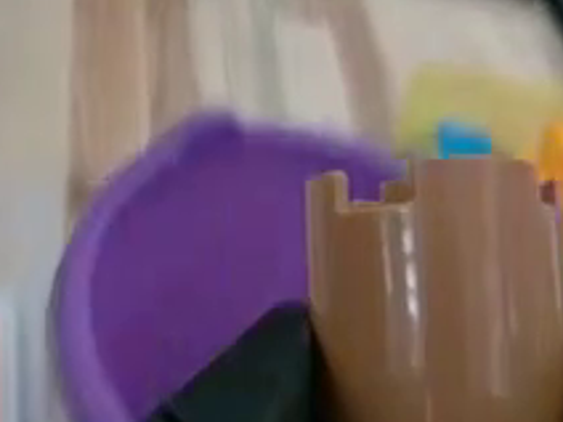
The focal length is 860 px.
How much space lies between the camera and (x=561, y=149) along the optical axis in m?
0.52

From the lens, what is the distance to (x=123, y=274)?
29.8 cm

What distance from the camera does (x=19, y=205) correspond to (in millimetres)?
434

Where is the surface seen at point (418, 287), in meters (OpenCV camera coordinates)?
(0.014, 0.008, 0.089)

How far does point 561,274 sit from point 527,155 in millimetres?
481

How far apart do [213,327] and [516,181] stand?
29.6cm

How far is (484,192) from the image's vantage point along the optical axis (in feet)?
0.29

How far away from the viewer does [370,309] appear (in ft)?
0.30

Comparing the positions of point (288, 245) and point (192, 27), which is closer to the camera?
point (288, 245)

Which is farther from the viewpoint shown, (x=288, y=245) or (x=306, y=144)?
(x=288, y=245)

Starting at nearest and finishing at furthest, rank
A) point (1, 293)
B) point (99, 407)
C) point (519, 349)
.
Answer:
point (519, 349), point (99, 407), point (1, 293)

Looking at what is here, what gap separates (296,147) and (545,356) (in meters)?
0.24

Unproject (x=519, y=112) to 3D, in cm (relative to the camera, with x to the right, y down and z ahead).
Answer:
(15.3, -6.3, 54.2)

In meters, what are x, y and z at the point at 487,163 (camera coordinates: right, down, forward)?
(0.022, -0.005, 0.091)

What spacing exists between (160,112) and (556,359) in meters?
0.43

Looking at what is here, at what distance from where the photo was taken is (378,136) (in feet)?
1.83

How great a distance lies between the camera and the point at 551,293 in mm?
90

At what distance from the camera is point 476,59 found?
0.66m

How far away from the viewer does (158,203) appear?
0.997 ft

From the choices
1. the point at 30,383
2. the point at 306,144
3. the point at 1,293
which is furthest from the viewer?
the point at 1,293

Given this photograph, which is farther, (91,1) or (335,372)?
(91,1)
